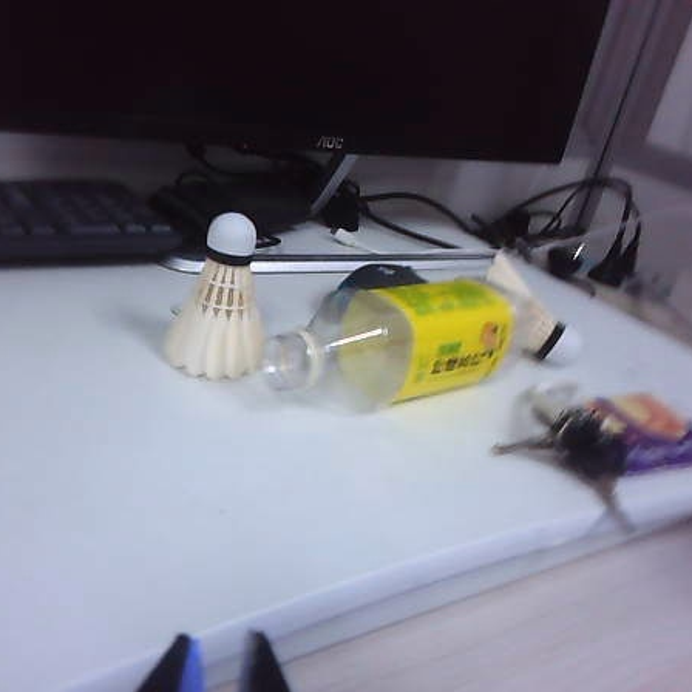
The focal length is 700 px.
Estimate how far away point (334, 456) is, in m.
0.344
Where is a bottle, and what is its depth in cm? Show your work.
Location: (376, 348)
Opposite edges: (388, 288), (398, 400)
Span in the image = √((398 - 388)² + (400 - 288)²) = 112 px
Actual span ≈ 6.2 cm
Distance = focal length · actual span / span in the image = 700 · 6.2 / 112 = 38.8 cm
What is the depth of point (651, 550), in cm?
42.2
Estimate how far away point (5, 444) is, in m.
0.306
